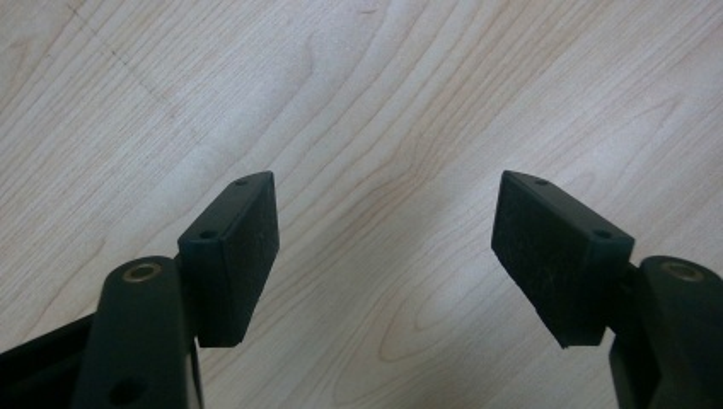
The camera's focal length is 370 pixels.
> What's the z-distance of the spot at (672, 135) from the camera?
Somewhere near 16.3 cm.
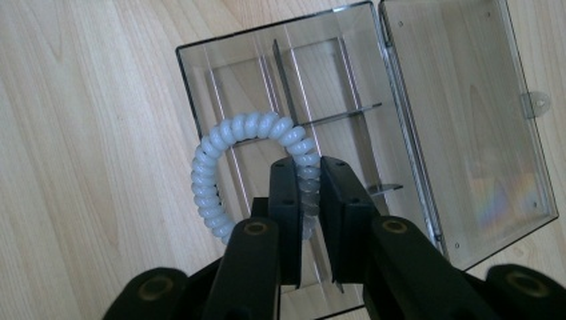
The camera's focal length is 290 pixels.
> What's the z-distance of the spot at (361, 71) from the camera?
Somewhere near 22.4 cm.
